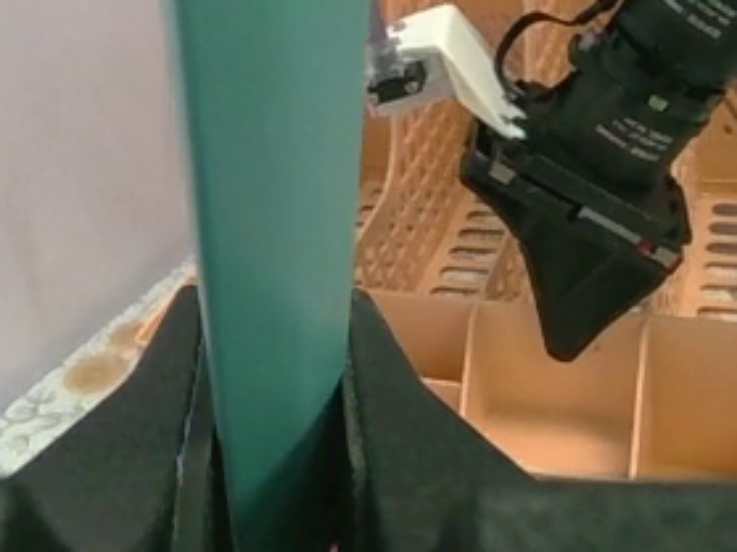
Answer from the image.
1. Report the depth value at the point at <379, 397>.
10 cm.
2. Report the depth value at the point at <180, 371>.
11 cm.
3. Report the depth value at the point at <191, 397>.
10 cm.
4. Report the depth value at the point at <149, 402>.
10 cm.
5. Report the depth value at the point at <664, 128>.
46 cm.
6. Report the depth value at the point at <22, 400>.
70 cm.
7. Say the depth of the point at <14, 431>.
67 cm.
8. how far between the point at <149, 402> and the point at <379, 397>
2 cm.
